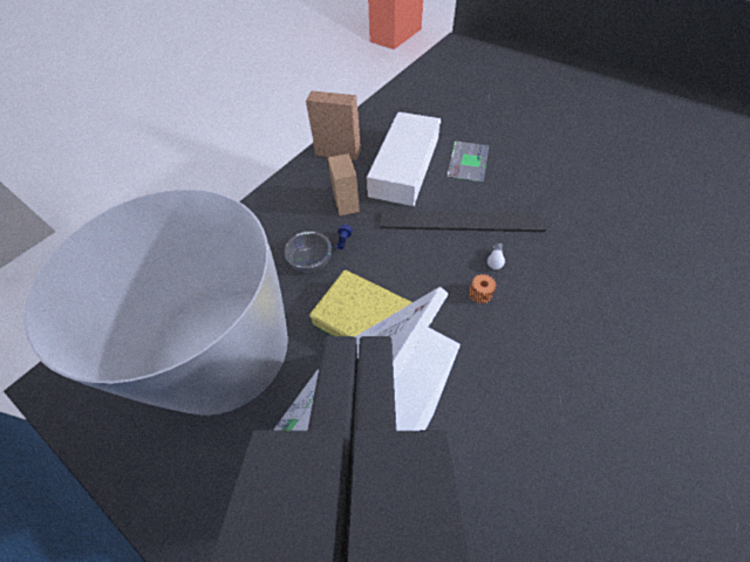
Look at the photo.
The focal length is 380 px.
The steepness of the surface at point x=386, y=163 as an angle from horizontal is 0°.
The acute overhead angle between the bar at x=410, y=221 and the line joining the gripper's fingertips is 3°.
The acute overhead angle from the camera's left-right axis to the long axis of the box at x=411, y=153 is 72°.
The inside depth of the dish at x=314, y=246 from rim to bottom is 15 millimetres.
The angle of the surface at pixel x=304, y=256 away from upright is 90°.
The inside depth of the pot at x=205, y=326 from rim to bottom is 148 millimetres.
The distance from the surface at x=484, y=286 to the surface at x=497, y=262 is 36 millimetres.
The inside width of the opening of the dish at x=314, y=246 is 52 millimetres.
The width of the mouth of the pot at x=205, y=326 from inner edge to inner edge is 179 millimetres.
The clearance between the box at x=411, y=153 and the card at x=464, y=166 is 28 millimetres.
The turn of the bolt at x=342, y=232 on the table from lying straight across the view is 80°.
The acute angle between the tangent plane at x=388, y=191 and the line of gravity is 0°.
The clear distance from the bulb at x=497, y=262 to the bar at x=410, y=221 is 32 millimetres.
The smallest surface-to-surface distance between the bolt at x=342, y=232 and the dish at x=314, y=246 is 7 millimetres.
